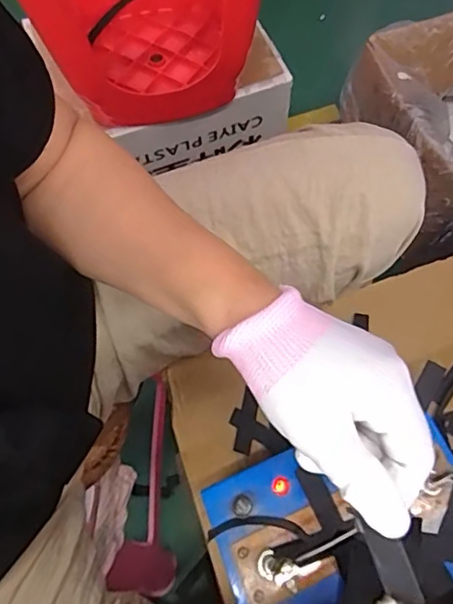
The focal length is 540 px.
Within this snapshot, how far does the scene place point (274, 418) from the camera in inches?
10.99

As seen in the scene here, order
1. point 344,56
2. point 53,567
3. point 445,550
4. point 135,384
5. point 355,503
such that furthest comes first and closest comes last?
point 344,56 → point 135,384 → point 53,567 → point 445,550 → point 355,503

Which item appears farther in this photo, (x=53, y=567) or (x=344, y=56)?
(x=344, y=56)

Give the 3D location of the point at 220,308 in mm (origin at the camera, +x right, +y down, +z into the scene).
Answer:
(-3, 1, 292)

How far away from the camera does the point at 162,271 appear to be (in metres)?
0.316

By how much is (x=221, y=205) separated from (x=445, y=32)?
30.06 inches

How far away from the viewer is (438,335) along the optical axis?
1.847 ft

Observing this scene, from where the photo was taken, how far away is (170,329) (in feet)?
1.608

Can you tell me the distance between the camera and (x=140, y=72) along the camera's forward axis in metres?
0.901

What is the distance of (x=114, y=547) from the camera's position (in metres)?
0.625

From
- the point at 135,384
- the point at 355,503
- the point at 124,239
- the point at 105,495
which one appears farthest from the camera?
the point at 105,495

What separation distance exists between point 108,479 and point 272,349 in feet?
1.294

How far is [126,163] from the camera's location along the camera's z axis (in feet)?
1.171

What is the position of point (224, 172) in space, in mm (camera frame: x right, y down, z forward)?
(-2, -114, 458)

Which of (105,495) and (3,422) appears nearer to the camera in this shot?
(3,422)

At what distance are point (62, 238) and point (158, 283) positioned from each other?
0.076m

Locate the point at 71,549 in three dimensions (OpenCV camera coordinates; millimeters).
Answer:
(-123, 190, 485)

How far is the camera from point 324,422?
27.3 centimetres

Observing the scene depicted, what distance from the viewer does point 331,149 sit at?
0.445m

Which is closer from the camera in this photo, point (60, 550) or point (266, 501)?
point (266, 501)

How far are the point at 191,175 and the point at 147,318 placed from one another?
12.8cm

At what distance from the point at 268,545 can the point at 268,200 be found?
24.2cm

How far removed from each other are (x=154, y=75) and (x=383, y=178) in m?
0.605
